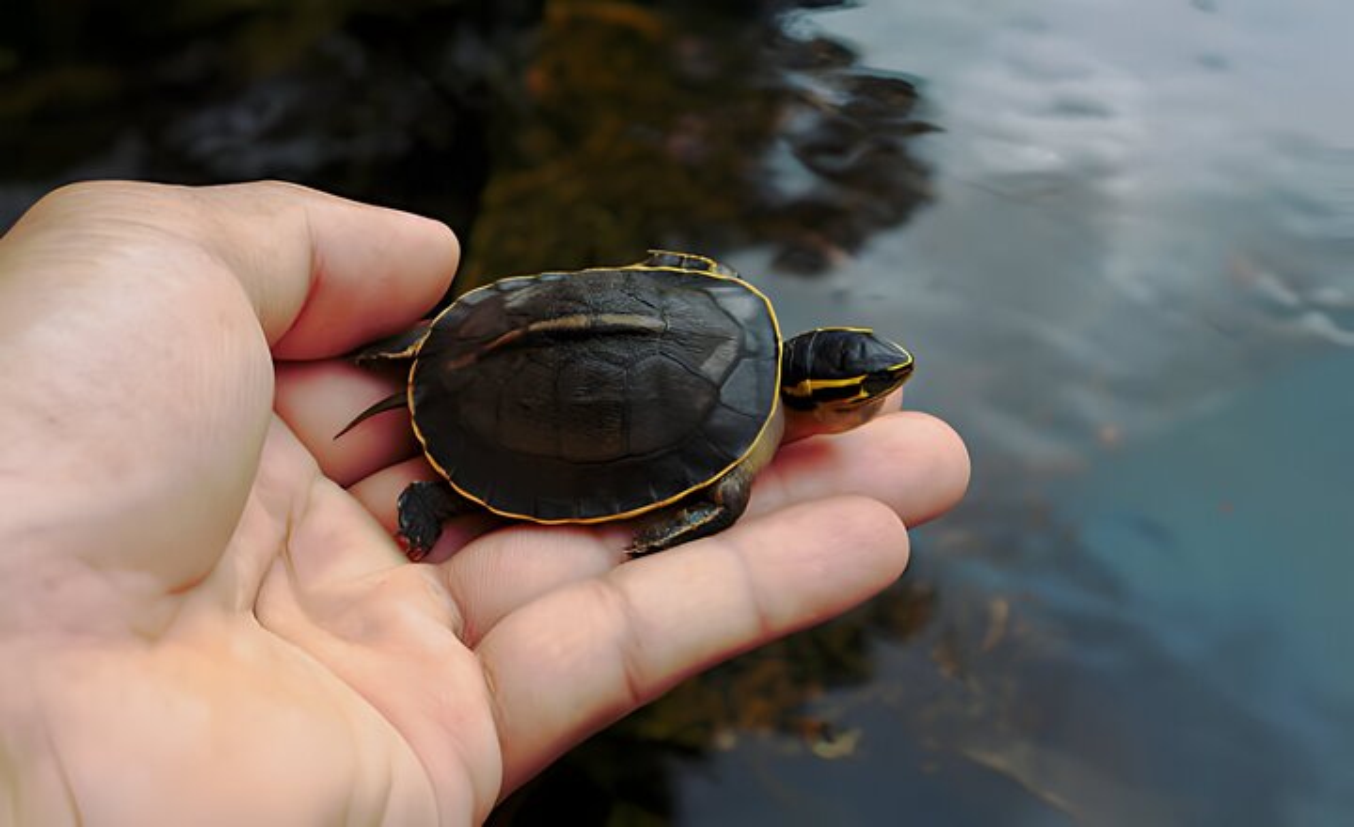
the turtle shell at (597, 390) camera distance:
22.3 centimetres
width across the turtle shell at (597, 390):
3.9 centimetres
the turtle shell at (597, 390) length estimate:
5.8 centimetres
